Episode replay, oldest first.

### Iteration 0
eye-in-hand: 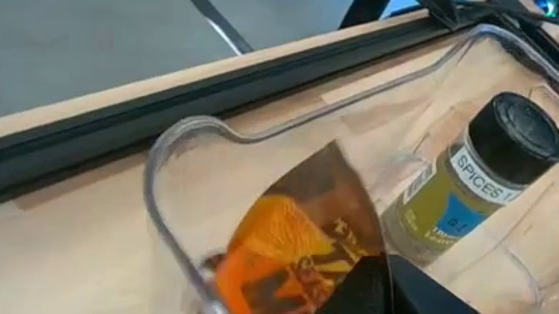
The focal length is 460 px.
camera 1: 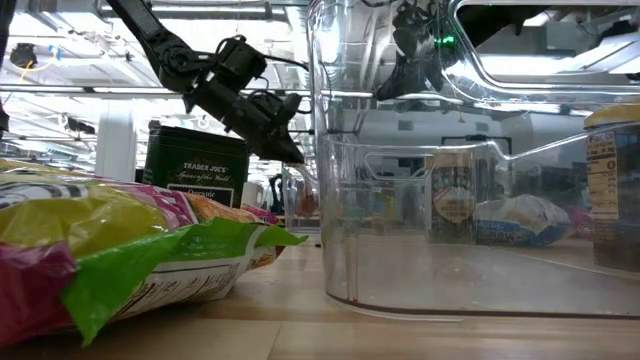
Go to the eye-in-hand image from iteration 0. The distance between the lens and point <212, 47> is 1697 millimeters.

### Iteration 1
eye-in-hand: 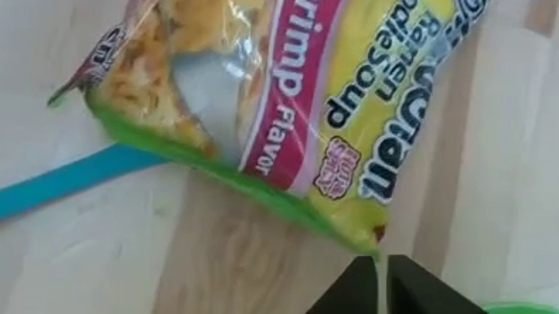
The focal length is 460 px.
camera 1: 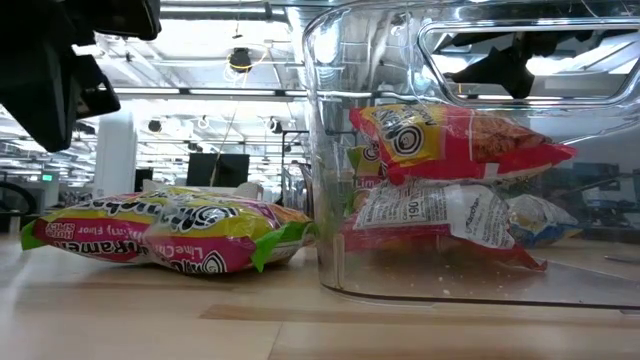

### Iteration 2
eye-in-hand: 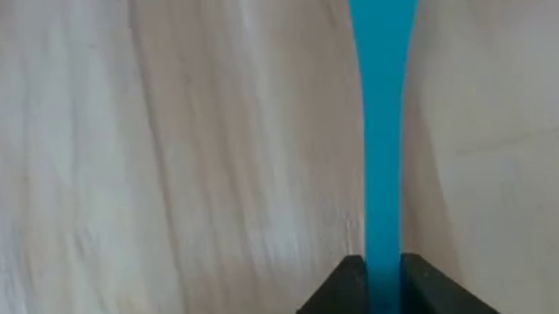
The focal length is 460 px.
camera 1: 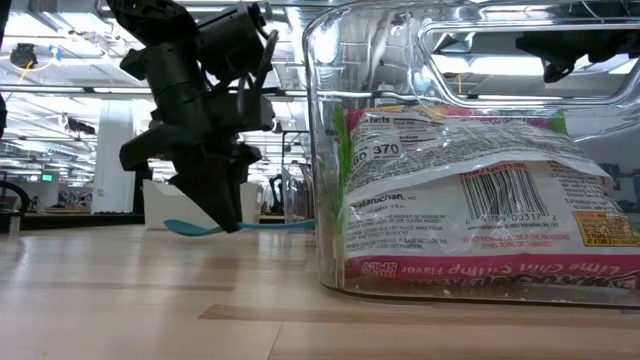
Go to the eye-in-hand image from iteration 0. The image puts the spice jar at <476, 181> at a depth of 219 millimeters.
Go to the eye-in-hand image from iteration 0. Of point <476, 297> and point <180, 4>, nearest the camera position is point <476, 297>.
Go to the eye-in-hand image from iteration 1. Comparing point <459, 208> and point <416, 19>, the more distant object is point <459, 208>.
